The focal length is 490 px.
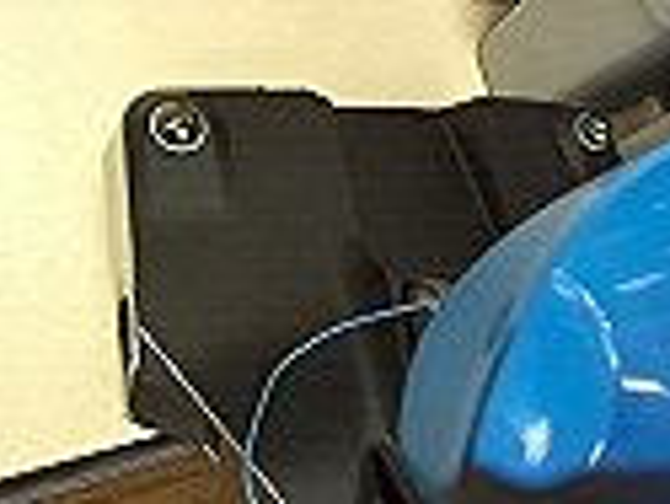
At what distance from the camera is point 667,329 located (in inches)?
7.00

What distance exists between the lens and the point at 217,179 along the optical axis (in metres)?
0.466

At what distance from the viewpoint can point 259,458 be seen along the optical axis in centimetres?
38.7

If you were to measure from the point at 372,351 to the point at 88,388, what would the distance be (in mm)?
435

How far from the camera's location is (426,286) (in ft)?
1.370

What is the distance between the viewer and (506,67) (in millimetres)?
956

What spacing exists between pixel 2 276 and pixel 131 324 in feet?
1.196

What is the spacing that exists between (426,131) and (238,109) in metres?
0.254

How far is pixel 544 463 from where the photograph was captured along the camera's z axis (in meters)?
0.172

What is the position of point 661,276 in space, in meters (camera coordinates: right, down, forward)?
(0.112, 0.008, 0.172)

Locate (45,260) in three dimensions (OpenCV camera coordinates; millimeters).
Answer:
(-406, 11, 666)

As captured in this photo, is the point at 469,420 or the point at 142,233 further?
the point at 142,233

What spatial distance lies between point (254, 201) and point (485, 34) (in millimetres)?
764

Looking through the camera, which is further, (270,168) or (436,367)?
(270,168)

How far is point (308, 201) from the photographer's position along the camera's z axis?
48.5 centimetres

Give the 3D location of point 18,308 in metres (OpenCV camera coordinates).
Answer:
(-0.429, 0.077, 0.642)

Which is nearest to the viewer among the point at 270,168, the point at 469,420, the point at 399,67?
the point at 469,420

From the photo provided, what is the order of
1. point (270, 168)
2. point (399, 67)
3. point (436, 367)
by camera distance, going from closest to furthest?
point (436, 367) → point (270, 168) → point (399, 67)

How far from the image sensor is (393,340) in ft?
1.409

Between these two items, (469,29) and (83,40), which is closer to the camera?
(83,40)

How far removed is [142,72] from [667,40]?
31.25 inches

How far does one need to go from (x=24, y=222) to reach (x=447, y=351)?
71.0cm

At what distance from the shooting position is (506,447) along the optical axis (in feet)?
0.545
